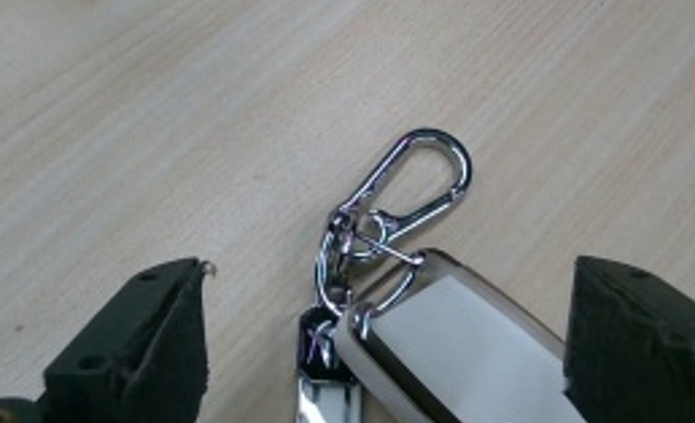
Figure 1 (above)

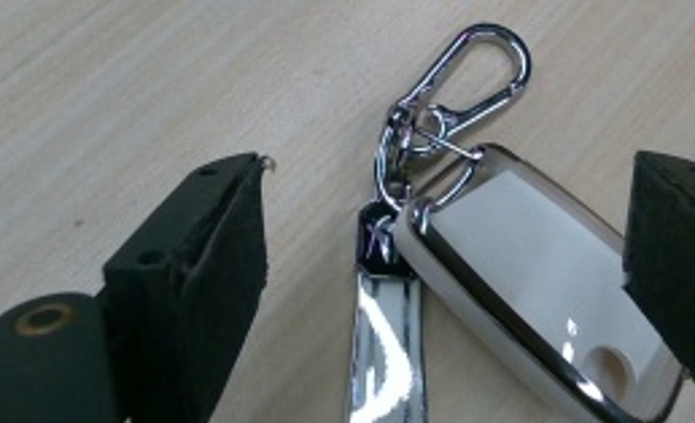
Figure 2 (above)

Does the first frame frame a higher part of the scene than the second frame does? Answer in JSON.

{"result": "yes"}

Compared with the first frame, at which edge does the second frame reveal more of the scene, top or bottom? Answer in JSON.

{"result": "bottom"}

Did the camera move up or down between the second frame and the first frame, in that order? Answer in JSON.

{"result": "up"}

